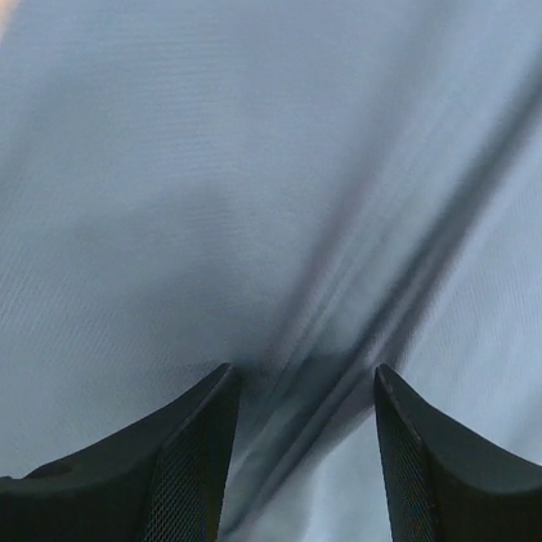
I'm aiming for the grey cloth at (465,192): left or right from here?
right

